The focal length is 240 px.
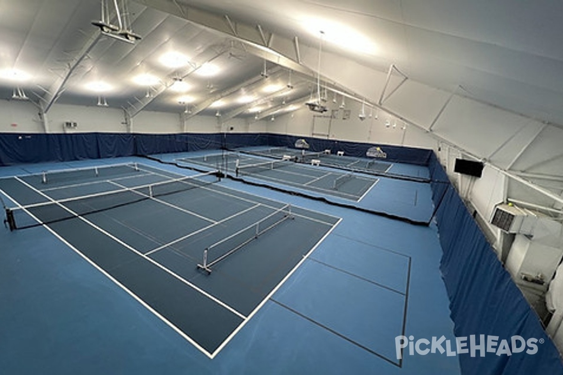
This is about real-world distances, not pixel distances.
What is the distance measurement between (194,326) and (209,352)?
0.75 m

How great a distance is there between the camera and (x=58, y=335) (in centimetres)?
470

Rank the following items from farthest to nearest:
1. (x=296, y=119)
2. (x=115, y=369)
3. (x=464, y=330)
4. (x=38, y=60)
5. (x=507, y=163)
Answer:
(x=296, y=119)
(x=38, y=60)
(x=507, y=163)
(x=464, y=330)
(x=115, y=369)

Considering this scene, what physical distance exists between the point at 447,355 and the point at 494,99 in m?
5.80

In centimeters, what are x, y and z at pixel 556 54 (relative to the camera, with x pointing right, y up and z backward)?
(243, 118, -216)

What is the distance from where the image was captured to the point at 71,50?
12.5 metres

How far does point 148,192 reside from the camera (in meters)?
13.3

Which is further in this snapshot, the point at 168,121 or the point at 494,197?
the point at 168,121

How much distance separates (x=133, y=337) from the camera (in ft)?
15.5

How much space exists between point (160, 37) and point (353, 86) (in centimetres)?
1064

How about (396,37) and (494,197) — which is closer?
(396,37)

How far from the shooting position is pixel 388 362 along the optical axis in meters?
4.67

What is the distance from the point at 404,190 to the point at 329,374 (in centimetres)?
1623

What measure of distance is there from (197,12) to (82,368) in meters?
12.8

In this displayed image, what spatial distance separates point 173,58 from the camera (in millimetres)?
15609

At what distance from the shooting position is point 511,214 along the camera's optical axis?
6.16 meters

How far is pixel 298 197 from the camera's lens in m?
14.4

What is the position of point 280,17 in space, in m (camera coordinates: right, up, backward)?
(-0.03, 4.91, -7.03)

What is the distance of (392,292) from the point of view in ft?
21.8

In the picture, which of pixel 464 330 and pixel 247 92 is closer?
pixel 464 330

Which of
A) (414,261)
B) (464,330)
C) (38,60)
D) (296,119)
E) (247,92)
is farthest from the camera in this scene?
(296,119)

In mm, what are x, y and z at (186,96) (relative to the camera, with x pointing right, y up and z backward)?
(-9221, 8854, -23844)

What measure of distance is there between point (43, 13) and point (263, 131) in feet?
114
